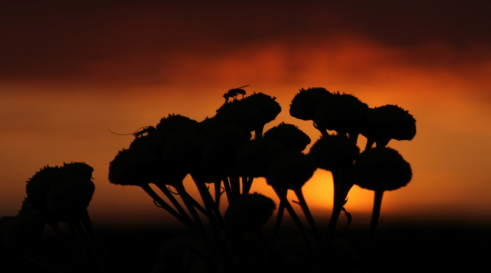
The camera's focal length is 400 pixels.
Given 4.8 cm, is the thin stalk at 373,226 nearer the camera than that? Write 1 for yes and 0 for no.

0

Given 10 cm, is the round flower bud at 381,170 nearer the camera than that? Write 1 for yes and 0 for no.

1

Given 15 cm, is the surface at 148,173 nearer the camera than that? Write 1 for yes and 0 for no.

1

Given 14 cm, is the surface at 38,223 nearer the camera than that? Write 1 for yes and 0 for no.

1

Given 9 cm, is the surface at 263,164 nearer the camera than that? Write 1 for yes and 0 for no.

1

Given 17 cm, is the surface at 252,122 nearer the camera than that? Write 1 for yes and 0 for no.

1

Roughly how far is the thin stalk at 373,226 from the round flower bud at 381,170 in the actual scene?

1 cm

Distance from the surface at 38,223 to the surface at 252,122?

5 cm

